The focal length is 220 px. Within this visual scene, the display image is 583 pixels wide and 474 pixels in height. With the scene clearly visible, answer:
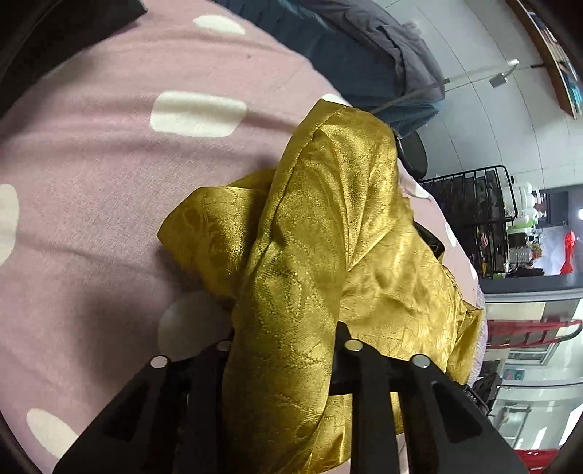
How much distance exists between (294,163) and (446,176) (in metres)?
1.380

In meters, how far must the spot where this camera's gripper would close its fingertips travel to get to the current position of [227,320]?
0.050

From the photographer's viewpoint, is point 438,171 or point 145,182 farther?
point 438,171

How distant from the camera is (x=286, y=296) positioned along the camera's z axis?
0.073 meters

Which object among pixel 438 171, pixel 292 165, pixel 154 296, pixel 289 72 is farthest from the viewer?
pixel 438 171

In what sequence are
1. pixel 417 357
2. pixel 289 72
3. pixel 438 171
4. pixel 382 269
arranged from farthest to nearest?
1. pixel 438 171
2. pixel 289 72
3. pixel 382 269
4. pixel 417 357

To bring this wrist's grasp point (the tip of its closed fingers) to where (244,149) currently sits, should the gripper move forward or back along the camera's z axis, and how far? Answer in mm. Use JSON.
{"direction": "forward", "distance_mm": 36}

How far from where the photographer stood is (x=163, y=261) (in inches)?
5.00

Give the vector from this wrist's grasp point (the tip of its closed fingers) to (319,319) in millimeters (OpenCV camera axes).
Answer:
(10, -9, -56)

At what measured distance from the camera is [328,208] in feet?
0.303

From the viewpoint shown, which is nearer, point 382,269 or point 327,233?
point 327,233

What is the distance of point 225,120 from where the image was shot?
15.6cm

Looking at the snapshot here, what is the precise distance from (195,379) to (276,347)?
32 mm

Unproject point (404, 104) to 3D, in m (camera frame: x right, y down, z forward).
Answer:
(0.365, -0.459, 0.560)

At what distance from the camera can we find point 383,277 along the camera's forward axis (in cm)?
16.3

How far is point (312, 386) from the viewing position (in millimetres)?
62

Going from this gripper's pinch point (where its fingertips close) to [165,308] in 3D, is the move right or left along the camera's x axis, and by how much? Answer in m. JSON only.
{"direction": "left", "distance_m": 0.080}

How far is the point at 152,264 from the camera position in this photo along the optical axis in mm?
123

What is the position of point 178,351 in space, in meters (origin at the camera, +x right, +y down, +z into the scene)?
(-0.075, 0.071, 0.125)

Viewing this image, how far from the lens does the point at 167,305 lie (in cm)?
12.5

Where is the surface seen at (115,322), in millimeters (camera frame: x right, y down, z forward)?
(-111, 49, 103)

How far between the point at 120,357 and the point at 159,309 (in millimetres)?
47

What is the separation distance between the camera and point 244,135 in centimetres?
16.7

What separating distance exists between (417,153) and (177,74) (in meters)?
1.122

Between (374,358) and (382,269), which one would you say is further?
(382,269)

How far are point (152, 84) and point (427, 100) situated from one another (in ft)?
2.418

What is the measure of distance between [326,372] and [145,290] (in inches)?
4.60
